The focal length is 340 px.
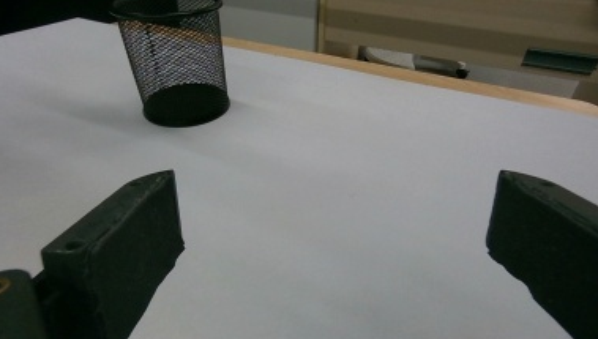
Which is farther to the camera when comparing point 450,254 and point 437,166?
point 437,166

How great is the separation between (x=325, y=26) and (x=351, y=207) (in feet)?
4.60

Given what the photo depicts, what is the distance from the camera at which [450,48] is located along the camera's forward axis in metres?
1.30

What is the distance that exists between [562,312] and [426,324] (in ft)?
0.34

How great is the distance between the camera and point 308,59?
1.689 feet

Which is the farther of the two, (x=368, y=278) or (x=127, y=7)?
(x=127, y=7)

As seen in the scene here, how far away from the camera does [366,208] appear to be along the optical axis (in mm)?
230

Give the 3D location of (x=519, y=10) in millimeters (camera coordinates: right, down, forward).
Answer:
(743, -536, 1126)

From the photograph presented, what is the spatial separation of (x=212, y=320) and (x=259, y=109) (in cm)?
21.9

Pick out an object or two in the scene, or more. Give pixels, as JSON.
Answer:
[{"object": "mesh cup", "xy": [175, 51]}]

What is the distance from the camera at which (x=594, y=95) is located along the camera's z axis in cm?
117.1

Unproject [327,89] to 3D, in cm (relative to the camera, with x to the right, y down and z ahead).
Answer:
(3.2, -9.0, 38.2)

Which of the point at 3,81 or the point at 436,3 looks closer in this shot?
the point at 3,81

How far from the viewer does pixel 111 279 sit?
64 millimetres

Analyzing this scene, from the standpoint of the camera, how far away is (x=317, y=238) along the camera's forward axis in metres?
0.21

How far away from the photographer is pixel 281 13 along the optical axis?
149.0 cm

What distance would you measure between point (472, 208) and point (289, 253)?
0.13 m

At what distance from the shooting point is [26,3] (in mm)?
791
